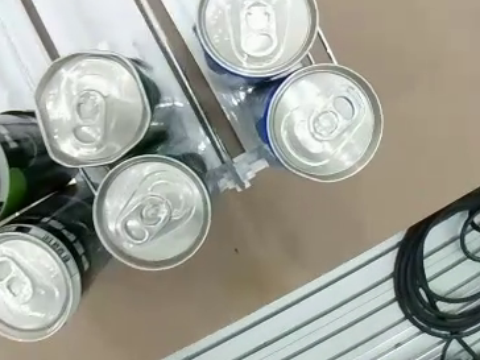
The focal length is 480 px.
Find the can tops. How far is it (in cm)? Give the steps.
Location: (152, 209)
Edges: (94, 212), (210, 212)
Span in the image = 210 - 94 = 116 px
Actual span ≈ 5.1 cm
Depth = focal length × actual span / span in the image = 480 × 5.1 / 116 = 21.1 cm
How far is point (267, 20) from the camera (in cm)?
18.3
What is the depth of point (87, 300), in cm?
35.8
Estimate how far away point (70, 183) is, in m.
0.30
